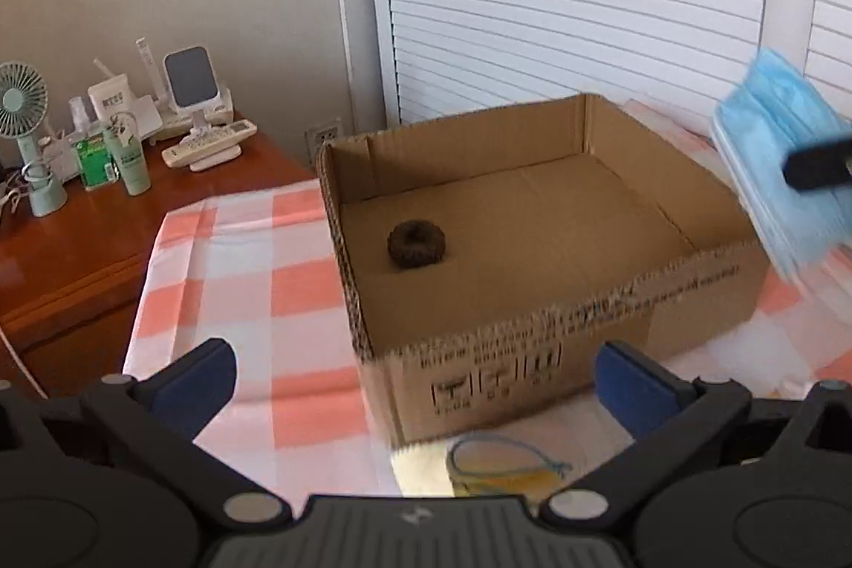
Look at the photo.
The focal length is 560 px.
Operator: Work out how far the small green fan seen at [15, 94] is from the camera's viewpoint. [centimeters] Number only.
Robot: 58.0
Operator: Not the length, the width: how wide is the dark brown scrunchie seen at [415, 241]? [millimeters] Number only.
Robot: 40
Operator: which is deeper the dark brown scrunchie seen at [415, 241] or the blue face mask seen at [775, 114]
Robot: dark brown scrunchie
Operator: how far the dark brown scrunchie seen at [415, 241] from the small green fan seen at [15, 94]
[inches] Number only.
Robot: 23.1
